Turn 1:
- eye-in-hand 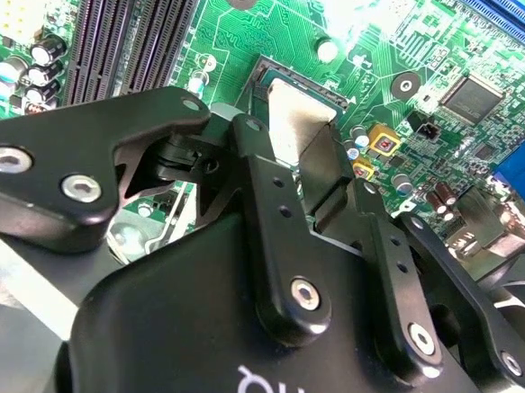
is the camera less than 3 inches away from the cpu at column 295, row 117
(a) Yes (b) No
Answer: b
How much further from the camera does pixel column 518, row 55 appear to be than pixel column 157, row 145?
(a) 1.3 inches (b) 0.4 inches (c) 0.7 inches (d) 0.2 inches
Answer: a
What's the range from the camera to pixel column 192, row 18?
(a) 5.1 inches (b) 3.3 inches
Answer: a
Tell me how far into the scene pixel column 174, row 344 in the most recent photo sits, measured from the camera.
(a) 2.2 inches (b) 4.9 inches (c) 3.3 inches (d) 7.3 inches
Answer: a
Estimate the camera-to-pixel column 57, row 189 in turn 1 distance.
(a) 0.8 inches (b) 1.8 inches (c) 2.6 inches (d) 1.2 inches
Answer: c
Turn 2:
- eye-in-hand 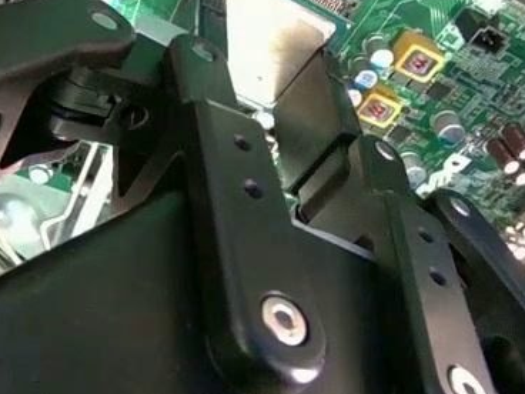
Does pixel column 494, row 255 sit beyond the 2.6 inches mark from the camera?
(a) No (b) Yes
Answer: b
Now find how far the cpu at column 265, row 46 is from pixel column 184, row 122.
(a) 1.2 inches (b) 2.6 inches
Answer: b
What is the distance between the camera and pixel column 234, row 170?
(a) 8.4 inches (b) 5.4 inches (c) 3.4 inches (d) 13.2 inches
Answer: c
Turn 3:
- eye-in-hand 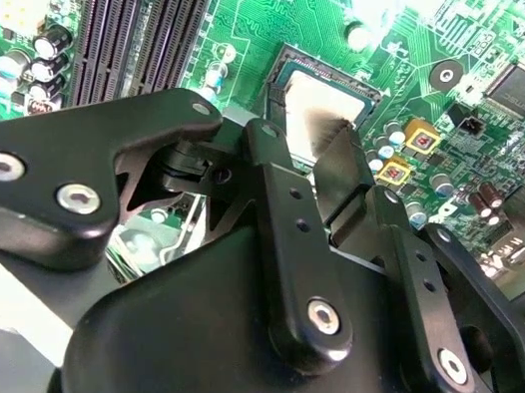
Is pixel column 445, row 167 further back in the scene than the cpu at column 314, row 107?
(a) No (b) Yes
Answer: b
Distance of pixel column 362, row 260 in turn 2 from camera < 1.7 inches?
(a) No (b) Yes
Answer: a
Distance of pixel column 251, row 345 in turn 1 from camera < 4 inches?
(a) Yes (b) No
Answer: a
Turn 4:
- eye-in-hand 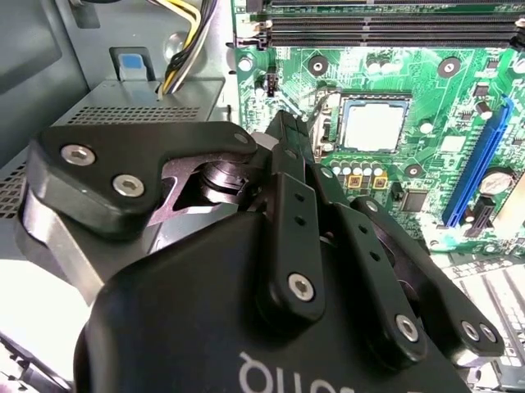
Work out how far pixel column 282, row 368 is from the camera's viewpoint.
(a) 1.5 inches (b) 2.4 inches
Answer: b
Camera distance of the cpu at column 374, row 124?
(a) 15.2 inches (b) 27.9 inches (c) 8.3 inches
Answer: c
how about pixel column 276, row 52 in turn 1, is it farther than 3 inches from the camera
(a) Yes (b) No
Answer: a
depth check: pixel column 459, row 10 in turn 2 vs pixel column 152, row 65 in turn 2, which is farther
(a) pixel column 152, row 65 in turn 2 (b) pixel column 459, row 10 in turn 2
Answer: b
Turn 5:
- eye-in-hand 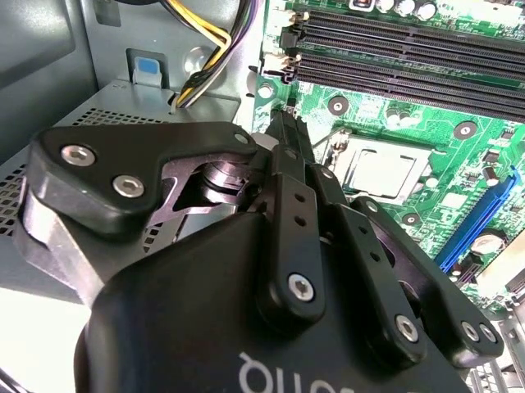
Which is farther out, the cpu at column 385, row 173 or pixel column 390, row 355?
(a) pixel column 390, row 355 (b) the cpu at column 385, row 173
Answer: b
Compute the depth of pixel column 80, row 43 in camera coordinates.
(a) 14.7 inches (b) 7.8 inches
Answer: b
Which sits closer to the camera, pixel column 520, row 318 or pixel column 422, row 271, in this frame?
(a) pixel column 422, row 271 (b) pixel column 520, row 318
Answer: a
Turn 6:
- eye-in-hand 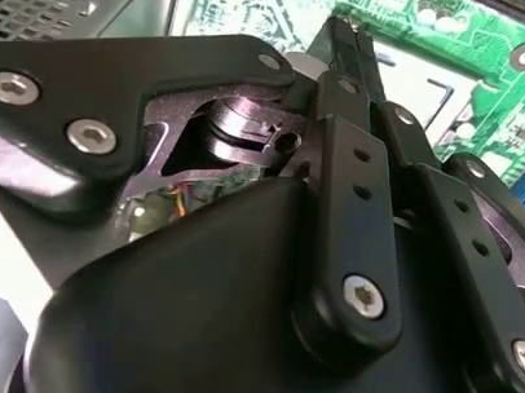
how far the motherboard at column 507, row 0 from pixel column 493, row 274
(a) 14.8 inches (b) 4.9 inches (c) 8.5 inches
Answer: b
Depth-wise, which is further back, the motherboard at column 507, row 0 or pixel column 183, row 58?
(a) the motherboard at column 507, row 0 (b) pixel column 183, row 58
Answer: a
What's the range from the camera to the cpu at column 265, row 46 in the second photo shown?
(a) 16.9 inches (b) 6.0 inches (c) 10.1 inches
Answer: b
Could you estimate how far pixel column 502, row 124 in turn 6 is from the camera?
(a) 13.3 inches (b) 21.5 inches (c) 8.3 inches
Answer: c
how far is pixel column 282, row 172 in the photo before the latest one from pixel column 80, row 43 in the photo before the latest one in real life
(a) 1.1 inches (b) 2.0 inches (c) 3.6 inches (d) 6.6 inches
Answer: d
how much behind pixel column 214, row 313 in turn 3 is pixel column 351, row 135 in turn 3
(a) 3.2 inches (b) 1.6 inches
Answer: a
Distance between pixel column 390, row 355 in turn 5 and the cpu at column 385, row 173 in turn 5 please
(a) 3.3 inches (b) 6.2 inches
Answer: b
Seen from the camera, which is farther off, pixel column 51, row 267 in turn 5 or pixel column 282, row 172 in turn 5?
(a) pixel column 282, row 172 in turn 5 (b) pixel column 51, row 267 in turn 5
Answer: a
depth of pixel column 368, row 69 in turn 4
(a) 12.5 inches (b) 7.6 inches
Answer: b
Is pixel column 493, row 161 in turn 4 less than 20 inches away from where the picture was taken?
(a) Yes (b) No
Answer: a
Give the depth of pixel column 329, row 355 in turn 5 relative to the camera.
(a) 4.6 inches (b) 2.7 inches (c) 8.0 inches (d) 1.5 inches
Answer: b
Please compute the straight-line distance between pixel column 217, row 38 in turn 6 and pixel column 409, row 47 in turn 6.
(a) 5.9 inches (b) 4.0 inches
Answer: b
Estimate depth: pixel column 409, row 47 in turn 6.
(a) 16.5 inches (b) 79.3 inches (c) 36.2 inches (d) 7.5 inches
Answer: d
